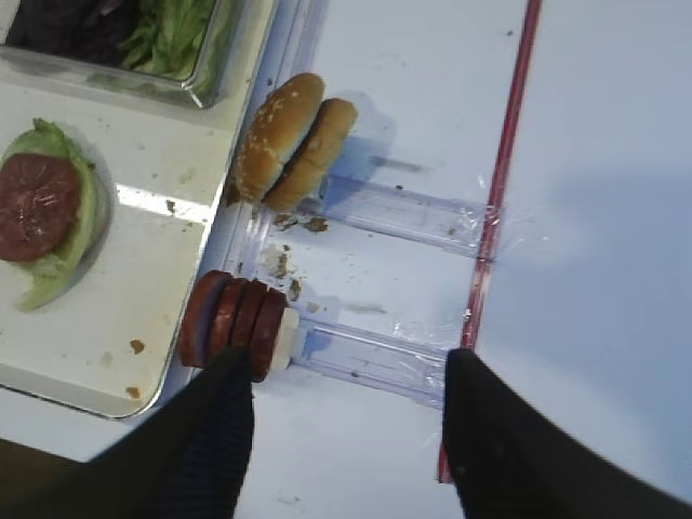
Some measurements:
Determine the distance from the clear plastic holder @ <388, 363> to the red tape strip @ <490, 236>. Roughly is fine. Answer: 5 inches
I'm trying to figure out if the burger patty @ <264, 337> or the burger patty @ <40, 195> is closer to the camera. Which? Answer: The burger patty @ <264, 337>
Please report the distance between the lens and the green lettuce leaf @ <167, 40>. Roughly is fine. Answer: 16 inches
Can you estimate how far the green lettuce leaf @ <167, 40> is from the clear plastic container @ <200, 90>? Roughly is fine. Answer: 2 inches
